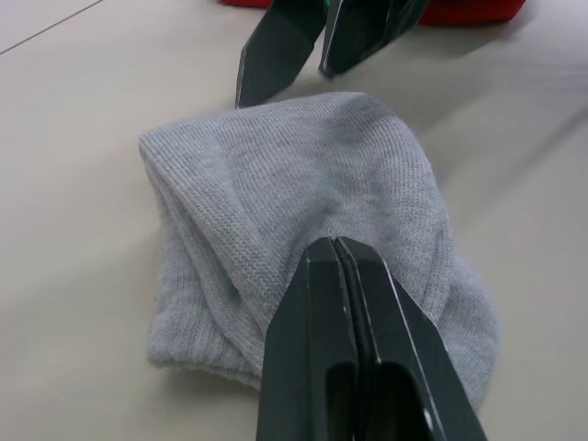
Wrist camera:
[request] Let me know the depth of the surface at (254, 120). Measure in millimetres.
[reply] 123 millimetres.
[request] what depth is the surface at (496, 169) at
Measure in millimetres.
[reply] 149 millimetres.
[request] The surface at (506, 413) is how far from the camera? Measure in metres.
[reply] 0.087 metres.
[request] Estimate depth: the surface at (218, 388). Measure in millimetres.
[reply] 87 millimetres.
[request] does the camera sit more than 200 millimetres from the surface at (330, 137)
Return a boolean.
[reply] False
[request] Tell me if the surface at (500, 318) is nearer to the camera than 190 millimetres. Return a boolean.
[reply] True
